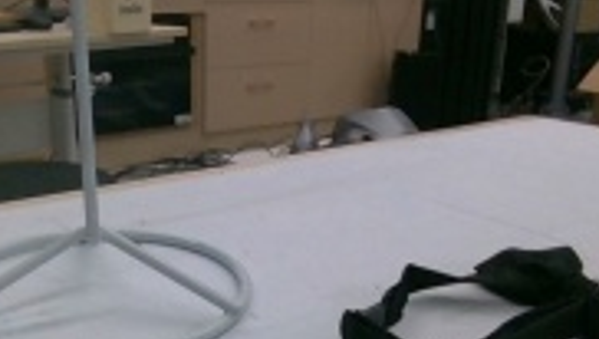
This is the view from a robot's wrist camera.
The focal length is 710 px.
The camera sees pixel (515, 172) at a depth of 21.3 inches.
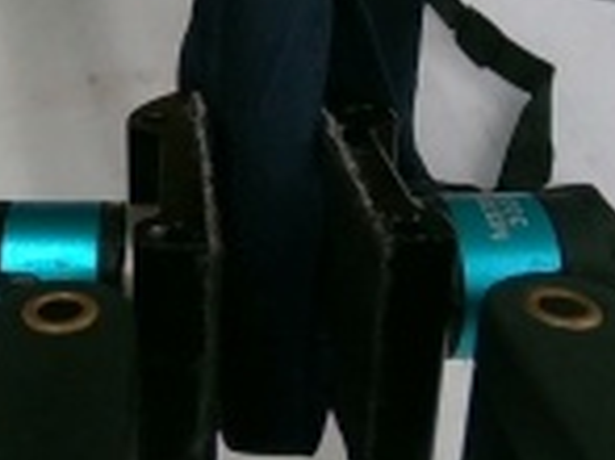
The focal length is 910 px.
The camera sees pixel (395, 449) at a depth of 3.3 inches.
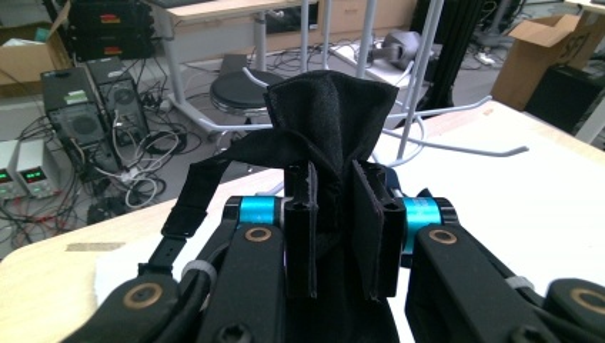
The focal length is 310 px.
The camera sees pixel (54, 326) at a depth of 11.8 inches.
